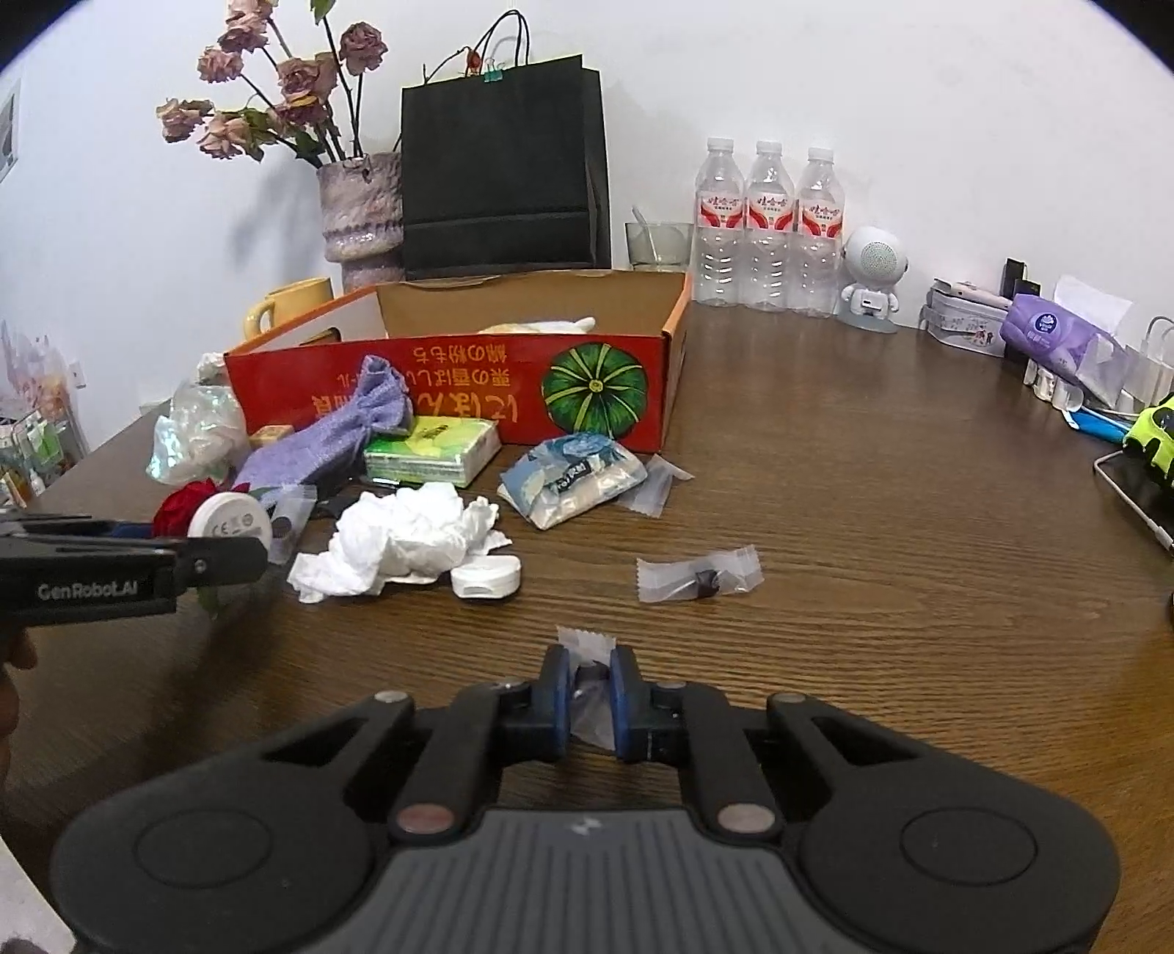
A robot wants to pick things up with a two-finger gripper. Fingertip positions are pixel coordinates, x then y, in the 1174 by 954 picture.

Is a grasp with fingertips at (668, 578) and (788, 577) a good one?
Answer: No

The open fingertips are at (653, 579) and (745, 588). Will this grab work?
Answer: No

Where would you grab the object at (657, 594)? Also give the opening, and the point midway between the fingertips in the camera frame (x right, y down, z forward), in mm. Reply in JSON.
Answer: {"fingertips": [[690, 555], [709, 616]], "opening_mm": 38, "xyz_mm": [44, 22, 218]}

